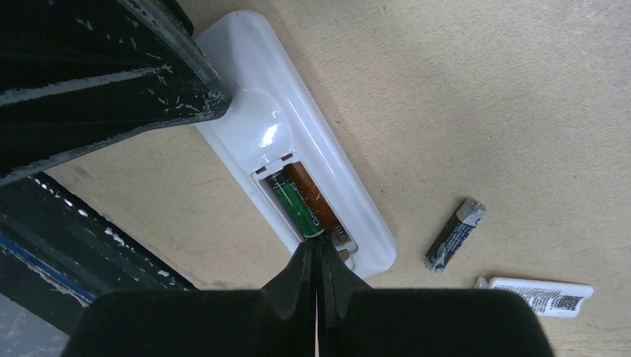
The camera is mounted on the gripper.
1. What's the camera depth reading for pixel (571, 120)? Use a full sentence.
The distance between the camera and pixel (571, 120) comes out to 13.2 cm.
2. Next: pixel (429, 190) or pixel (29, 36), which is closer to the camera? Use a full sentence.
Of pixel (429, 190) and pixel (29, 36), the camera is closer to pixel (29, 36).
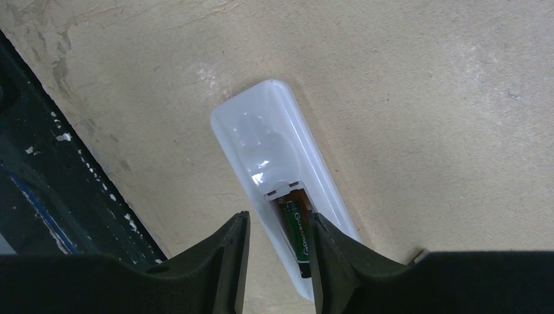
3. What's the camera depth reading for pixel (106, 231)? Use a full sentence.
The distance between the camera and pixel (106, 231) comes out to 21.1 cm.
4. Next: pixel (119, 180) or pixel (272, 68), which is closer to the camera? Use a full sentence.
Of pixel (119, 180) and pixel (272, 68), the camera is closer to pixel (272, 68).
